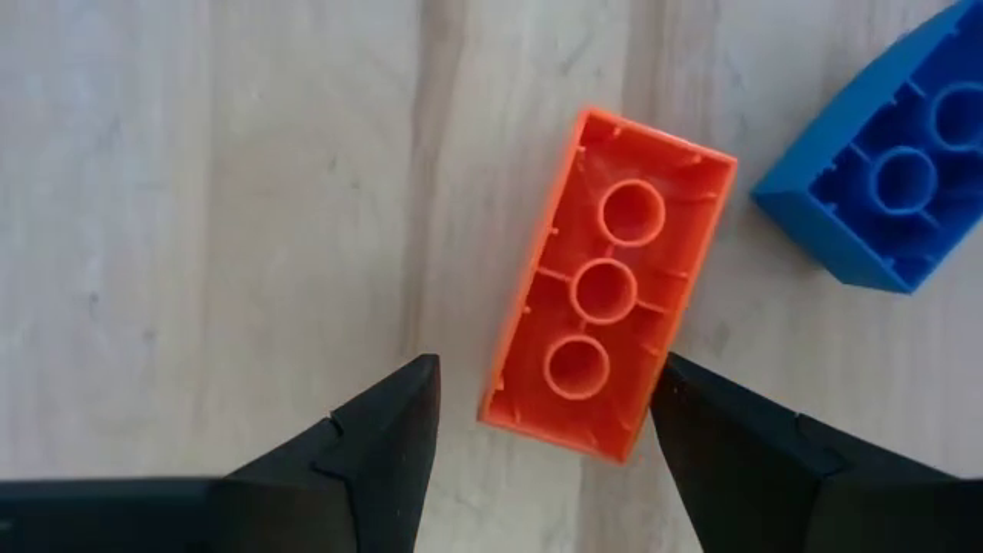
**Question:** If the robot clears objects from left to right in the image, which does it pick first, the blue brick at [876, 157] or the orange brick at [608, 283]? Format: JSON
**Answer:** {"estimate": "the orange brick"}

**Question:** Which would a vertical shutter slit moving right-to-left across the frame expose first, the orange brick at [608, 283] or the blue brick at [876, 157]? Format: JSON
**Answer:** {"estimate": "the blue brick"}

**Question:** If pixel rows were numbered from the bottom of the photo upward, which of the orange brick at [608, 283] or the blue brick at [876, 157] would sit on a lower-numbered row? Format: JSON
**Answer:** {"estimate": "the orange brick"}

